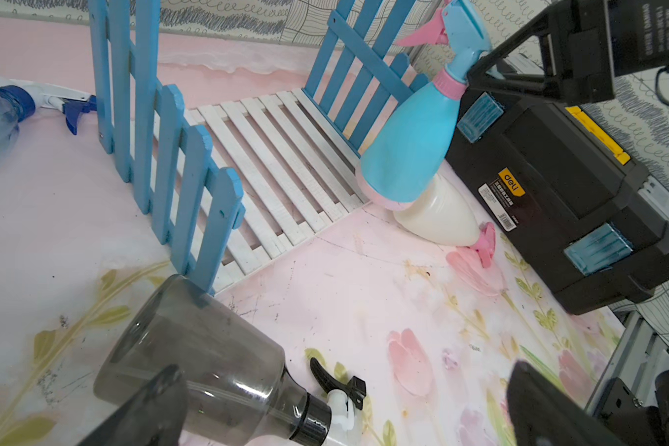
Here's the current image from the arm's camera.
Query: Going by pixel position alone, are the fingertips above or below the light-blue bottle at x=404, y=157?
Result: below
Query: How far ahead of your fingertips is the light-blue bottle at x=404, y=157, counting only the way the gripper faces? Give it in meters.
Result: 0.265
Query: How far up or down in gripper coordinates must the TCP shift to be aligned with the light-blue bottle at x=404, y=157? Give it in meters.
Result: down 0.037
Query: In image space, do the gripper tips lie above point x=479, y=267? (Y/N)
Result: N
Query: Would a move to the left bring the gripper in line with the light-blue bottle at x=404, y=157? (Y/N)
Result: N
